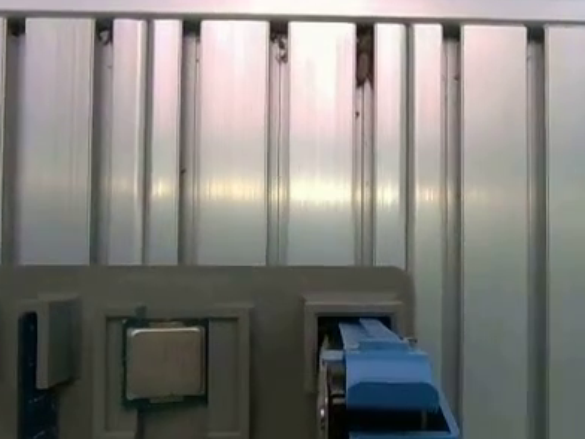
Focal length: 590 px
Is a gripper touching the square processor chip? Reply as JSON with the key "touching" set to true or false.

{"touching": false}

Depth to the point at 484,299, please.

10.4 in

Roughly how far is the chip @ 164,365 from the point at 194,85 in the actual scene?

5.0 in

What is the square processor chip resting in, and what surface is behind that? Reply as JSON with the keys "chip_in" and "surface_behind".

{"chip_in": "a square recess in a grey tray", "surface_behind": "a grooved silver metal surface"}

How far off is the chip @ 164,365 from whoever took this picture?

9.9 in

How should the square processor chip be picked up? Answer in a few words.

Gently, by its edges

